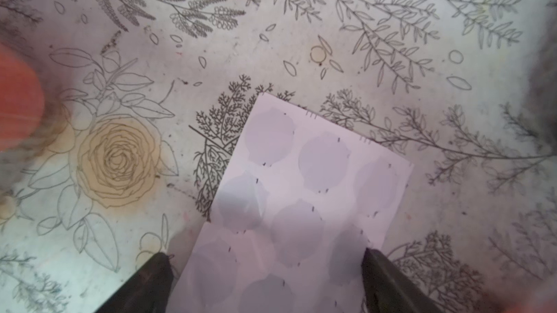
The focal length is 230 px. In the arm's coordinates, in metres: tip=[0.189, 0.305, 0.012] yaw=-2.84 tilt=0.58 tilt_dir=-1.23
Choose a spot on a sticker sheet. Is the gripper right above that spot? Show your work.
Sticker sheet: at (295, 200)
Where the gripper would land: (266, 262)
Offset right in the image ≈ 0.012 m
Offset up in the image ≈ 0.025 m
Image right, in the arm's axes = (cos(yaw), sin(yaw)) = (cos(-2.84), sin(-2.84)) = (-0.955, -0.297)
Image up, in the arm's axes = (-sin(yaw), cos(yaw)) = (0.297, -0.955)
Move = offset right × image right + offset up × image up = 0.012 × (-0.955, -0.297) + 0.025 × (0.297, -0.955) = (-0.004, -0.027) m
New position = tip + move = (0.189, 0.305) + (-0.004, -0.027) = (0.185, 0.278) m
Distance to move = √((-0.004)² + (-0.027)²) = 0.027 m
Lined up (within 0.02 m)? 0.027 ≥ 0.02, so no
